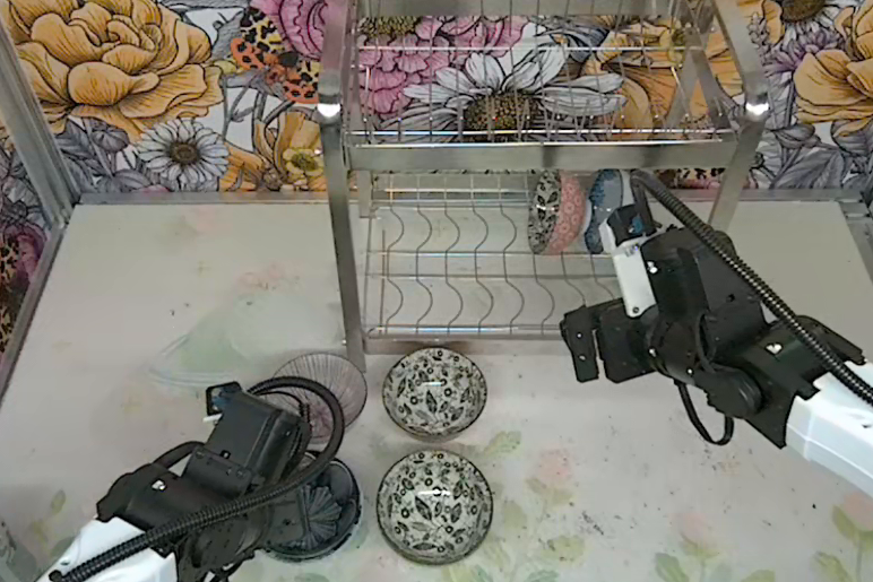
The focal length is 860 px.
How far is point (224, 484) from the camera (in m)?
0.63
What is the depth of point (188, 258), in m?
1.17
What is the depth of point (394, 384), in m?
0.98
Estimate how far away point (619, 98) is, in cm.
114.5
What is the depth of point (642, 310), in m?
0.74
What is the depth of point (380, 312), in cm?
107.4
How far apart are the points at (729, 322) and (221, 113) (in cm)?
77.5
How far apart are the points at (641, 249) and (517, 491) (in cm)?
39.9
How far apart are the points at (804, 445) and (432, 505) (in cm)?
44.3
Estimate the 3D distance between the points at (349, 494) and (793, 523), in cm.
48.2
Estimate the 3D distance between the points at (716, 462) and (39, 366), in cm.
80.9
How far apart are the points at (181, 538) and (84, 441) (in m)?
0.49
